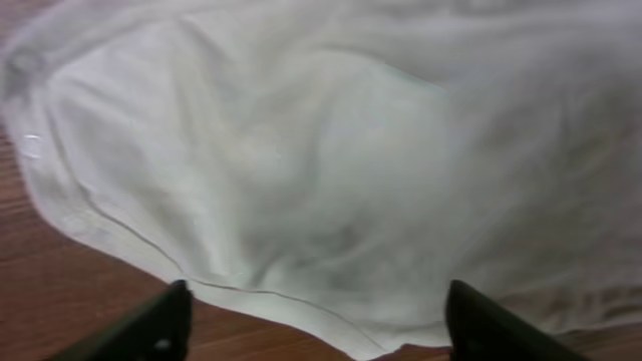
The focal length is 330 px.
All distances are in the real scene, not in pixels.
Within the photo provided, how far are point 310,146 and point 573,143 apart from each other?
11.5 centimetres

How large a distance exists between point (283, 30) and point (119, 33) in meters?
0.055

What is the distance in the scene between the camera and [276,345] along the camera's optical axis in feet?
0.522

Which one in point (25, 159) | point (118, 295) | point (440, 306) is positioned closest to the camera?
point (25, 159)

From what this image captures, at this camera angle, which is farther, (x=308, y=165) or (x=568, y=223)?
(x=568, y=223)

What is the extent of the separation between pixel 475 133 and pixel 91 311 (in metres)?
0.183

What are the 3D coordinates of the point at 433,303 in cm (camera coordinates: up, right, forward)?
(-6.1, 5.6, 16.1)

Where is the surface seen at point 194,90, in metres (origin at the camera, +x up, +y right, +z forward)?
(0.033, -0.046, 0.118)

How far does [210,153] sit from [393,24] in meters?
0.084

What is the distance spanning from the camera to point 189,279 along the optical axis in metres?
0.142

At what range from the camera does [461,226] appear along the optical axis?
0.148 meters

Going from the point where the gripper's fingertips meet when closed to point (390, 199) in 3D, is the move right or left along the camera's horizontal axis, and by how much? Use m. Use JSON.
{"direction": "right", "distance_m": 0.031}

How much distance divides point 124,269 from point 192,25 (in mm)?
103

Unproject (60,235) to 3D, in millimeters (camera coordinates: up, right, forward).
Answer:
(-22, -105, 130)

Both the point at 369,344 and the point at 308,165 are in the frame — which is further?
the point at 369,344

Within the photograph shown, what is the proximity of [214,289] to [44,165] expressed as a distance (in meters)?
0.082

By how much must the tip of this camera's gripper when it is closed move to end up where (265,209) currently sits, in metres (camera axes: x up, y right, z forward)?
(0.022, -0.023, 0.040)

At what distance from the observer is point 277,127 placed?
0.125m

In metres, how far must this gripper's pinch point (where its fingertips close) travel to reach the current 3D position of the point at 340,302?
0.065

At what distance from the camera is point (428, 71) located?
0.125m

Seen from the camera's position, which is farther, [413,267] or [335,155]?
[413,267]

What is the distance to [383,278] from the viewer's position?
0.503 feet

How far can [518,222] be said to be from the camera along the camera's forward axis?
0.151 m

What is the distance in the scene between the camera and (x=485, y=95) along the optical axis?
0.130 meters

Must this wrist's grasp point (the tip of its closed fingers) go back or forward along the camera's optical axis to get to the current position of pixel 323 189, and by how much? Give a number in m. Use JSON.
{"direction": "forward", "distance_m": 0.040}

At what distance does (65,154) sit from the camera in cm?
12.0

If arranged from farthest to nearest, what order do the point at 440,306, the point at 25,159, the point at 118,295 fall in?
the point at 440,306 > the point at 118,295 > the point at 25,159
